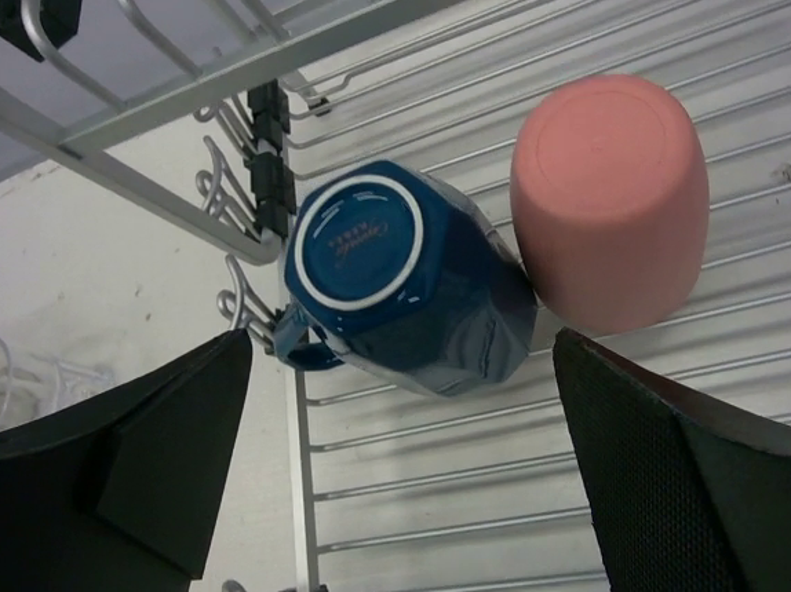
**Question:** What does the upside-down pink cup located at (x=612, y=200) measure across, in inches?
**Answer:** About 2.4 inches.

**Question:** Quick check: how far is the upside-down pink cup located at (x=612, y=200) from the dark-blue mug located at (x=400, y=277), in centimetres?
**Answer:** approx 6.6 centimetres

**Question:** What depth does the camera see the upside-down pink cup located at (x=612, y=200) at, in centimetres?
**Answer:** Somewhere near 15.8 centimetres.

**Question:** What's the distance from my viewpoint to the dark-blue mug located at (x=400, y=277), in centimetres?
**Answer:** Roughly 16.6 centimetres.

